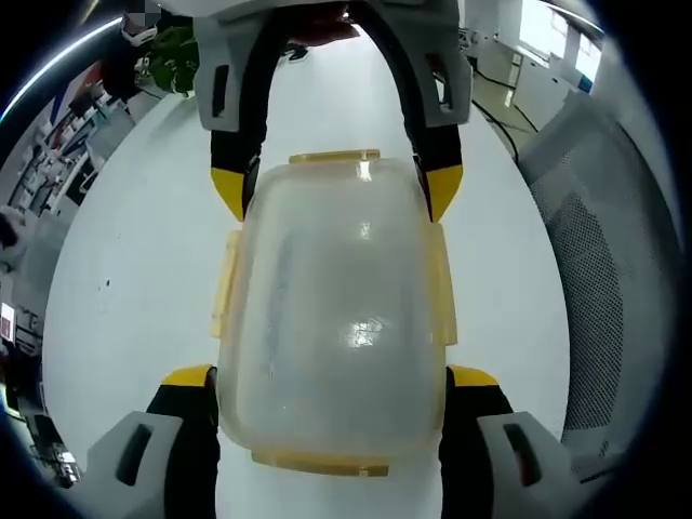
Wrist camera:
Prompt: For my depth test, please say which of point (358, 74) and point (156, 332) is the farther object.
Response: point (358, 74)

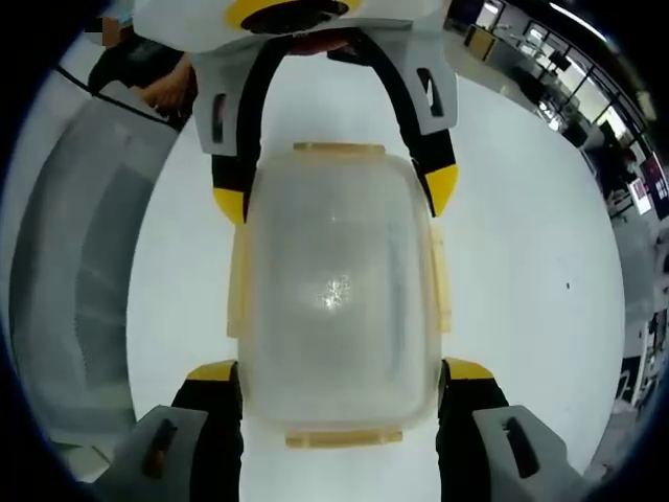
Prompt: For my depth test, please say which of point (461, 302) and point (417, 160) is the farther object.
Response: point (461, 302)

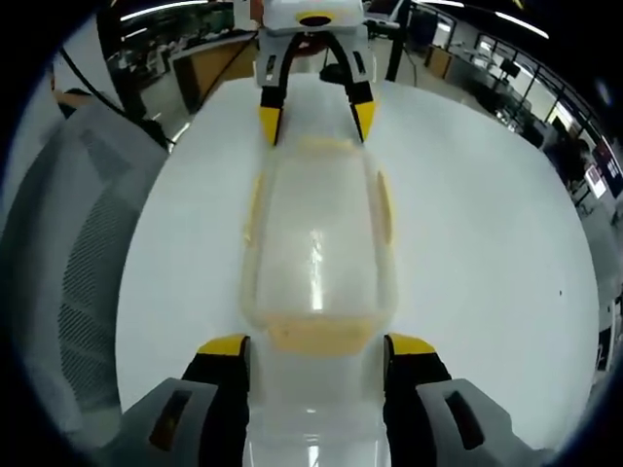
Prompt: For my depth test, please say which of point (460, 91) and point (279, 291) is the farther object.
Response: point (460, 91)

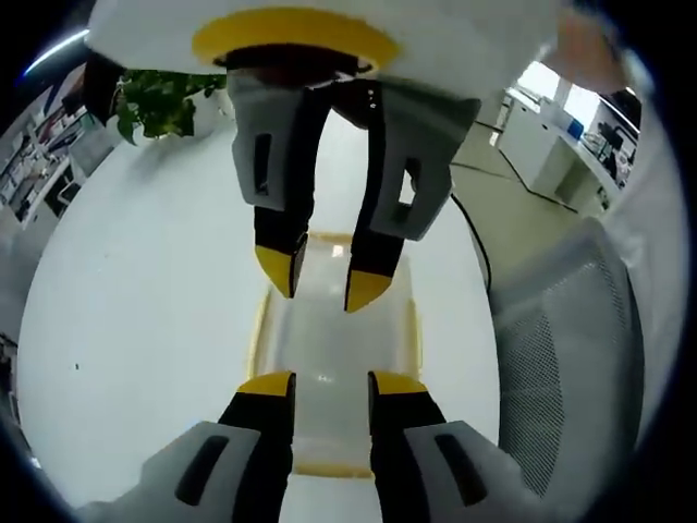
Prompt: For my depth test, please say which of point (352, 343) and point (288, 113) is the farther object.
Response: point (352, 343)

